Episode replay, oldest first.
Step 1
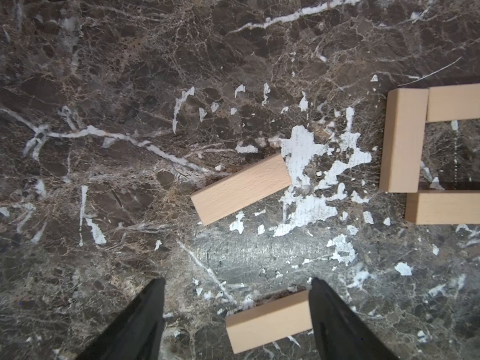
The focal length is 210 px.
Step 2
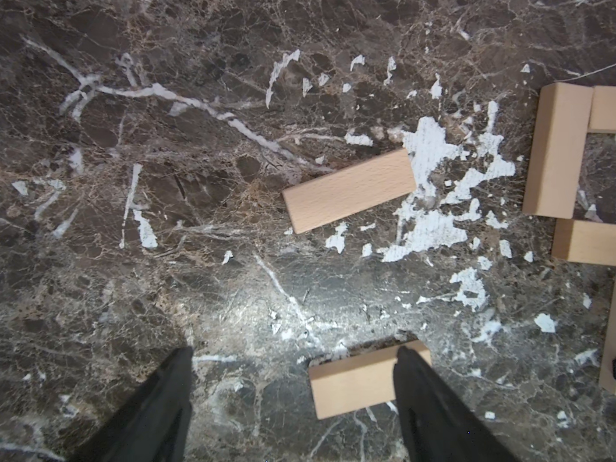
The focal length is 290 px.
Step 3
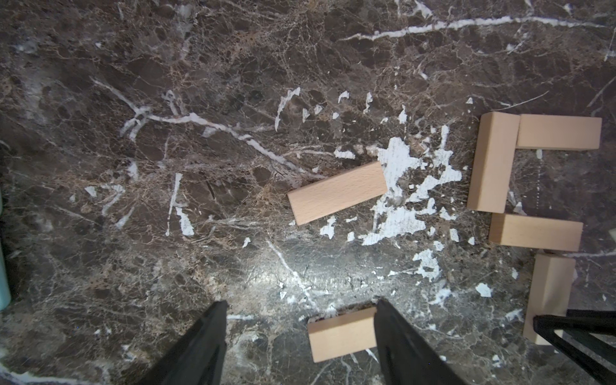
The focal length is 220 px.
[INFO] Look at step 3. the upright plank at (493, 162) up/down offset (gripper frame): up by 0.7 inches
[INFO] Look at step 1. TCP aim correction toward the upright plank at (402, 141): right by 6.0 inches, up by 1.0 inches
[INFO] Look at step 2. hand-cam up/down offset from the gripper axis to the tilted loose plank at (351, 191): up by 0.1 inches
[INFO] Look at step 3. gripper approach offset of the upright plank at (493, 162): 5.3 inches
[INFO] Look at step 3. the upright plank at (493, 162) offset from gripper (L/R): right by 7.3 inches
